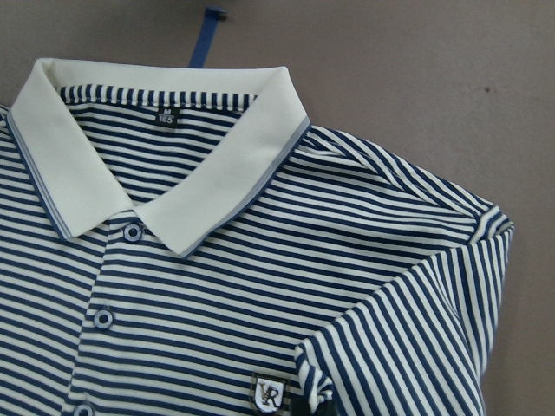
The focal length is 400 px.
Direction check: does moving the collar at (x=81, y=194) to the logo at (x=269, y=390) mean going left or right in the image?
Answer:
Right.
To land on the logo at (x=269, y=390), should the collar at (x=81, y=194) move up or down on screen?
Answer:
Down.
